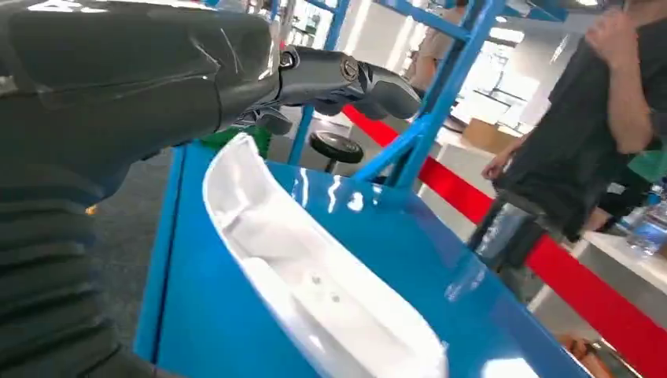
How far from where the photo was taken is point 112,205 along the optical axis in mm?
1227

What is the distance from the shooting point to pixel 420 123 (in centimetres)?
55.1

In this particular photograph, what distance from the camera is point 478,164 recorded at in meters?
1.426

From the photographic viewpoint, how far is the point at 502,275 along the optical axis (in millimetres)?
437

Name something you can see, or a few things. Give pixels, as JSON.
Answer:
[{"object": "person", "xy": [583, 135]}]

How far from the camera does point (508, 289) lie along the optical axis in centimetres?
40.9
